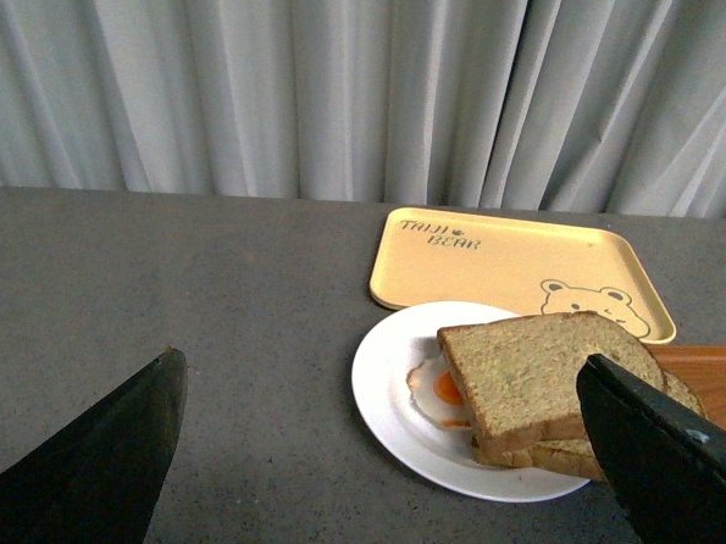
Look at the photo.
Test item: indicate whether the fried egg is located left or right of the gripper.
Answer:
right
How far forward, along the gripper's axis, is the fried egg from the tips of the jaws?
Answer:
203 mm
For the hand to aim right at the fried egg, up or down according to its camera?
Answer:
down
